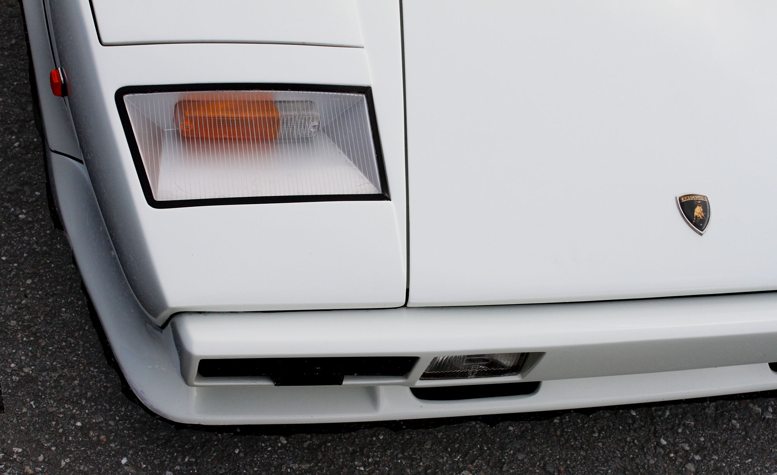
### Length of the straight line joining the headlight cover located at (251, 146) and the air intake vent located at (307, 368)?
0.32 metres

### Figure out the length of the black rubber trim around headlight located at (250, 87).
0.35 metres

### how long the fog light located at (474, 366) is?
0.15 metres

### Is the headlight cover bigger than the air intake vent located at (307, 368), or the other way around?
The headlight cover

